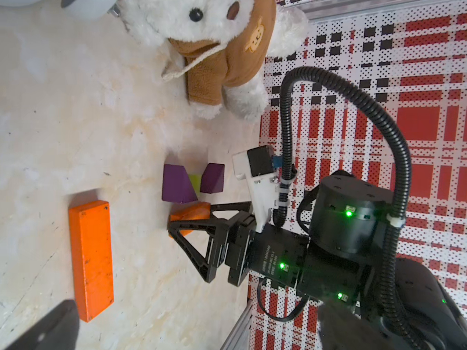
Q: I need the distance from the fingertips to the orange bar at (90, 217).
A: The gap is 0.133 metres.
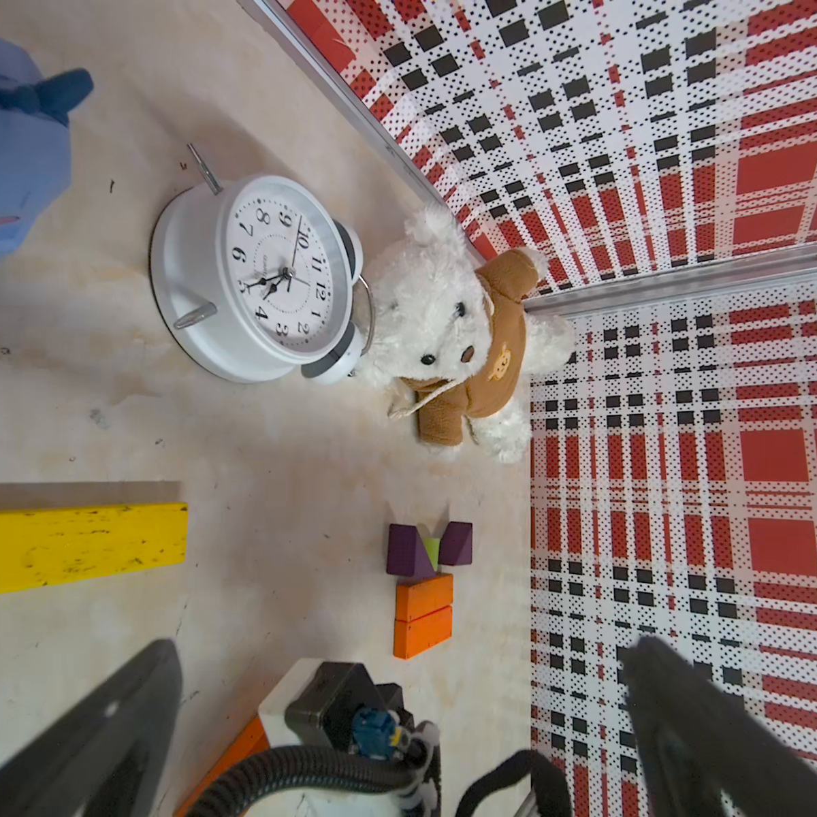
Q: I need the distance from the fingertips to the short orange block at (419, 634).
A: The gap is 0.367 metres.
